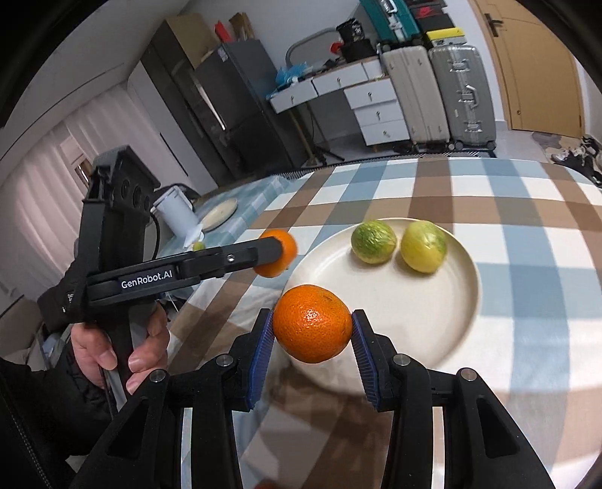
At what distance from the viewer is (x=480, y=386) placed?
0.161 ft

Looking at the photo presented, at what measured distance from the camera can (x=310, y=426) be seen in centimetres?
15.3

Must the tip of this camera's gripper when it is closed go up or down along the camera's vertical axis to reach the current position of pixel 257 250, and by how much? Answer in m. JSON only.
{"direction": "up", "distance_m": 0.043}

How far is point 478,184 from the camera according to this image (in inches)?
10.45

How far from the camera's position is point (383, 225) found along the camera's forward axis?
0.723 ft

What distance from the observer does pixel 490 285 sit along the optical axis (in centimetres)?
16.8

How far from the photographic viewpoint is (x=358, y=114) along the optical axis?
4.476ft

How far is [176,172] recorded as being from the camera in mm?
2662

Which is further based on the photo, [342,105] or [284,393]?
[342,105]

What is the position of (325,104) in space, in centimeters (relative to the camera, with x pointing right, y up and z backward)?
(12.3, 141.2, -174.5)

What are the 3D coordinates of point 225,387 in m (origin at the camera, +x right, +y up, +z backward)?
(-0.028, -0.041, -0.063)

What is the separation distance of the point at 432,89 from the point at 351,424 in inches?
63.35

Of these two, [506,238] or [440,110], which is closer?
[506,238]

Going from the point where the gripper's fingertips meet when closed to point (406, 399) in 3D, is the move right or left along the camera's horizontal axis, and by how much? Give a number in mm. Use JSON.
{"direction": "right", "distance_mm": 25}

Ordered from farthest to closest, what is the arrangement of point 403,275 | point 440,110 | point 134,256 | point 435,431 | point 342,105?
point 342,105 > point 440,110 > point 403,275 > point 134,256 > point 435,431

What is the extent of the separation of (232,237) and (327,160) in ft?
4.690

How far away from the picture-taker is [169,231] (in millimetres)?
1088

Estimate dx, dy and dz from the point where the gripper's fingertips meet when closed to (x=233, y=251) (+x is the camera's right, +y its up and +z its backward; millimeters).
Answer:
(-54, 42, -21)

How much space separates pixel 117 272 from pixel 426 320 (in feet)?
0.747

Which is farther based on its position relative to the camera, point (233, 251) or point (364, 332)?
point (233, 251)

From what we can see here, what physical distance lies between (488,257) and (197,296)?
0.426m

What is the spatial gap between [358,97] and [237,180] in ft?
5.456

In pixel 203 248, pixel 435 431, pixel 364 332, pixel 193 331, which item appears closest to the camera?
pixel 364 332

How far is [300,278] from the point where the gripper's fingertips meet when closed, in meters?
0.132

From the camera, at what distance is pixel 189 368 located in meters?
0.250

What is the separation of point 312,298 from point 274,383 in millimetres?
141

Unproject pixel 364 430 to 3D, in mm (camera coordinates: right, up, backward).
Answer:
(39, -128, -136)
